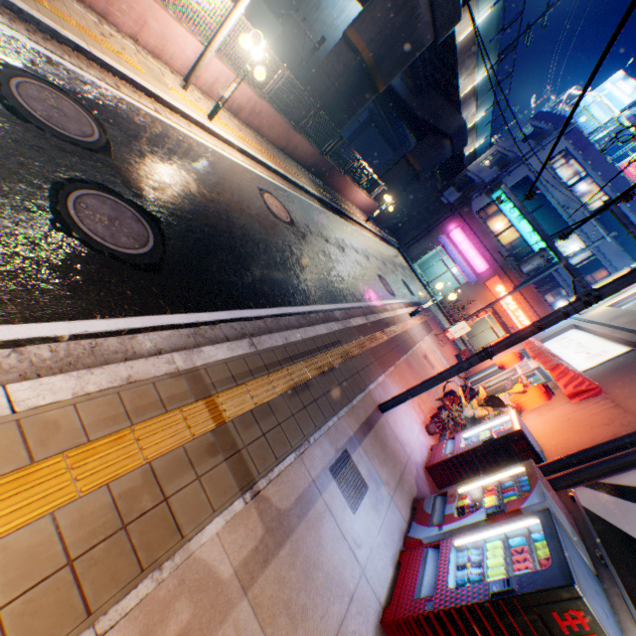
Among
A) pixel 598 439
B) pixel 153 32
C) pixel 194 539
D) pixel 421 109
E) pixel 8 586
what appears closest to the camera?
pixel 8 586

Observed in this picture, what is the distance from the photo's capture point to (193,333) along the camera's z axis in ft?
13.7

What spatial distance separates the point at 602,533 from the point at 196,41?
41.9 feet

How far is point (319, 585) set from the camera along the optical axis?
3.26m

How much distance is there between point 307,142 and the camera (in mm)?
14078

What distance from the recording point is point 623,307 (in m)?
13.8

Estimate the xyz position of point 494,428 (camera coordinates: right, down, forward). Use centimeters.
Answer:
(384, 241, 693)

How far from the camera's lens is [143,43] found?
25.7 feet

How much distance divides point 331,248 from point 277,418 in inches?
343

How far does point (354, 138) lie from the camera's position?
68.8 m

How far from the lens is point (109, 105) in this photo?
18.8 feet

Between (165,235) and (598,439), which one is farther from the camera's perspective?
(598,439)

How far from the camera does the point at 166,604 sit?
224 cm

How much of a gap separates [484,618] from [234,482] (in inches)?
108

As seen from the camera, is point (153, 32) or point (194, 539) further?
point (153, 32)

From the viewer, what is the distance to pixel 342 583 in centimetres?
349

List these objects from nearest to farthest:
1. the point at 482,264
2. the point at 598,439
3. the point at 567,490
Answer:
the point at 567,490 < the point at 598,439 < the point at 482,264

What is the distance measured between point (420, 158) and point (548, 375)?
20843 millimetres

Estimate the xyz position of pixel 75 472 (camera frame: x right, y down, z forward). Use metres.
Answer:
(-1.73, 1.10, 2.26)

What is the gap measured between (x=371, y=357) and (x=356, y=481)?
3.74 m

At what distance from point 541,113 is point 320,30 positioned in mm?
19946

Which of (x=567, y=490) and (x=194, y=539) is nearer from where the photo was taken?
(x=194, y=539)

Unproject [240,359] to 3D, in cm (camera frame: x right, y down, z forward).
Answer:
(-104, 56, 428)
